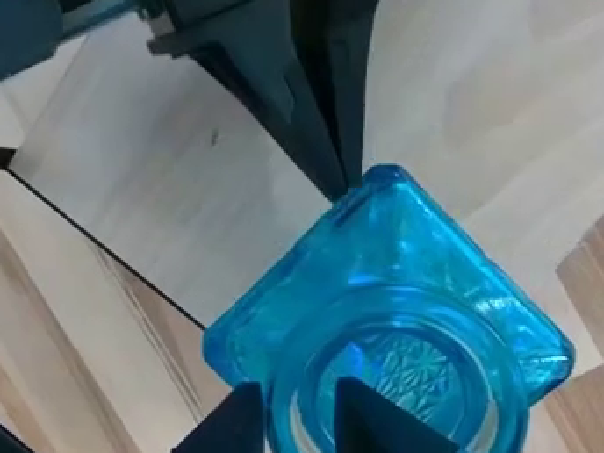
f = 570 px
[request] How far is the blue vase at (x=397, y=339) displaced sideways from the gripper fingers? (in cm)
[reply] Measured sideways from the fingers, the position of the blue vase at (x=397, y=339) is 2.3 cm right.
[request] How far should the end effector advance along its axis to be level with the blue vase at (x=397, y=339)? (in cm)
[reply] The gripper's remaining advance to be level with the blue vase at (x=397, y=339) is 2.2 cm.
